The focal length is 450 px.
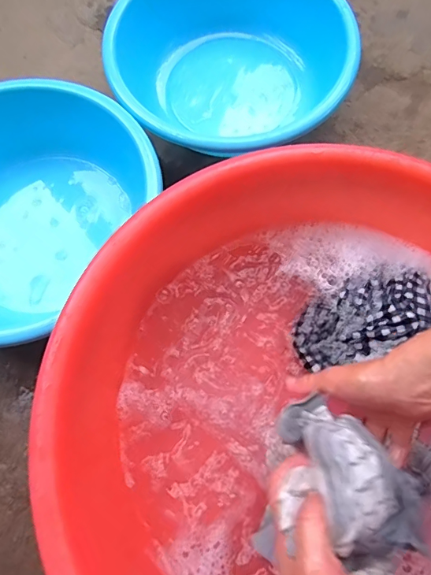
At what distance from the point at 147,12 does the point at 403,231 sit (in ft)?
1.58

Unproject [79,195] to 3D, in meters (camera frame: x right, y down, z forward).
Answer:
(-0.189, -0.129, 0.624)

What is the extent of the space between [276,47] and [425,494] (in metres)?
0.65

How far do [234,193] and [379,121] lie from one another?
344 millimetres

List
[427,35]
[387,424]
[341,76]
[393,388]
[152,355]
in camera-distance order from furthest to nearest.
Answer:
[427,35] > [341,76] > [152,355] > [387,424] > [393,388]

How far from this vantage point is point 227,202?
19.93 inches

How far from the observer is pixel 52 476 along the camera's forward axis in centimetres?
38.1

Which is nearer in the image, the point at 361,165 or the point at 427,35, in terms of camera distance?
the point at 361,165

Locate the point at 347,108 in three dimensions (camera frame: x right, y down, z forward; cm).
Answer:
(21.3, -29.0, 69.7)

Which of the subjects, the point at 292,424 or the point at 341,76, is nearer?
the point at 292,424

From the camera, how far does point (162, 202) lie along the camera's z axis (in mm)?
467

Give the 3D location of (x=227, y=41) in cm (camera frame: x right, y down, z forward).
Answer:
(1.9, -38.9, 68.1)

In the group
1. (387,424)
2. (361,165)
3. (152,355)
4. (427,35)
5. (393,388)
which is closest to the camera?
(393,388)

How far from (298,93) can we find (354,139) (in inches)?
4.54

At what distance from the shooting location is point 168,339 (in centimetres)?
53.4

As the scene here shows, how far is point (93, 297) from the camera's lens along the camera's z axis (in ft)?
1.44

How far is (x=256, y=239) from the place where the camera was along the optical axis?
1.845 feet

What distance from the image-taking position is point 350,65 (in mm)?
593

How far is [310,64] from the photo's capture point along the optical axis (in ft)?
2.16

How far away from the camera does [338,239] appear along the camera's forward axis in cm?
55.4

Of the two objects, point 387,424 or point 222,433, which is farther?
point 222,433

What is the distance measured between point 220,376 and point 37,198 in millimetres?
346

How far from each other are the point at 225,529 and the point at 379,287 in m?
0.32
